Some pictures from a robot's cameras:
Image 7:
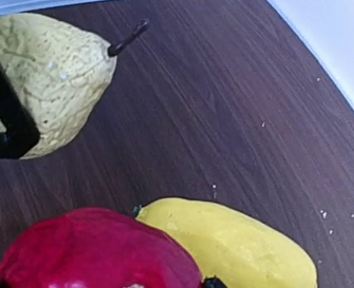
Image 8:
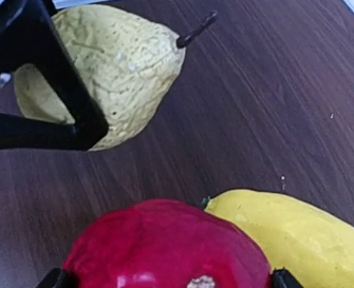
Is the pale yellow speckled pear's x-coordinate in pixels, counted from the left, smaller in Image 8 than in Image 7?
no

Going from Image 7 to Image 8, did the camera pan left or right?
left

